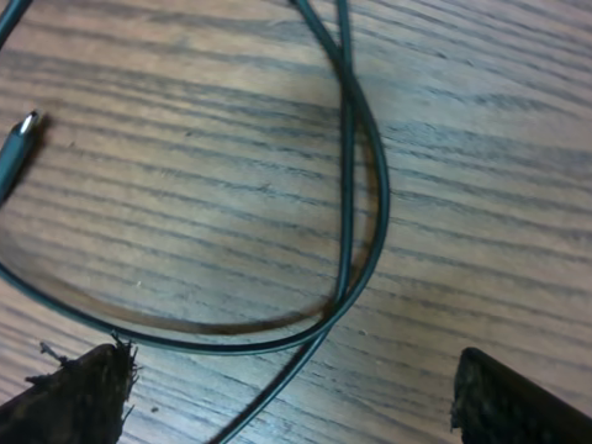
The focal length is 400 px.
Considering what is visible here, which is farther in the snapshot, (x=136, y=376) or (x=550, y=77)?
(x=136, y=376)

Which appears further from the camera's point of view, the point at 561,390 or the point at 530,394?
the point at 561,390

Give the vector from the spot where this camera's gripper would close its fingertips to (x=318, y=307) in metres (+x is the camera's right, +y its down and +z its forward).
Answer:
(0.008, -0.003, 0.052)

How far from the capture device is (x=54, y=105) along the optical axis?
5.61 inches

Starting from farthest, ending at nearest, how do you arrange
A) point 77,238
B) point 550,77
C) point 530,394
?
point 77,238, point 550,77, point 530,394

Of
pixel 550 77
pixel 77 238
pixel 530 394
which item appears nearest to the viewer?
pixel 530 394

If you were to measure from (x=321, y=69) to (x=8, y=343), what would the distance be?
0.161 meters

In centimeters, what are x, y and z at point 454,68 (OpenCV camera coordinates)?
(5.2, -5.0, 13.0)

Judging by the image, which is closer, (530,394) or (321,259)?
(530,394)

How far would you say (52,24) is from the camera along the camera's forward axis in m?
0.138

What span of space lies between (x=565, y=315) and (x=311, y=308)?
0.090 m

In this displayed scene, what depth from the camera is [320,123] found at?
136 millimetres

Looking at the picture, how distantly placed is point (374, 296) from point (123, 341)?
0.097 m

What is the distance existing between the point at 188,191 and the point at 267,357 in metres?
0.068

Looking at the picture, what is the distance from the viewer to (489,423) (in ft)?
0.267

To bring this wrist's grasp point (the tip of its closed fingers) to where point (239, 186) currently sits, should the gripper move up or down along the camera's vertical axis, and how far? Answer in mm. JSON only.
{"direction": "up", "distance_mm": 47}

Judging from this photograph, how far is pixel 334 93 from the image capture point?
5.28 inches

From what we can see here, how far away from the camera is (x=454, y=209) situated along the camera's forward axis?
13.7 centimetres

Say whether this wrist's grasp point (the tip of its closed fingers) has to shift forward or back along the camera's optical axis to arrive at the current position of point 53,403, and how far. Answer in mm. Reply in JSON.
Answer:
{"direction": "back", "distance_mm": 29}

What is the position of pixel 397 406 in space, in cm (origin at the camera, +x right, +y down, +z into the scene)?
(3.8, 7.0, 15.0)

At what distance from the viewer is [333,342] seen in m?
0.148

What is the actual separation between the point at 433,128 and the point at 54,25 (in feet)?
0.445

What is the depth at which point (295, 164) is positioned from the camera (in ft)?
0.456

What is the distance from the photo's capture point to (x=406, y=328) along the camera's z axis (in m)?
0.145

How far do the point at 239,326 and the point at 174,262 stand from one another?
0.034 metres

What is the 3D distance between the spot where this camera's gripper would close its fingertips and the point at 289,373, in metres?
0.059

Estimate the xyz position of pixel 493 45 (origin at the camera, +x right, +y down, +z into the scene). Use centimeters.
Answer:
(6.4, -5.7, 12.8)
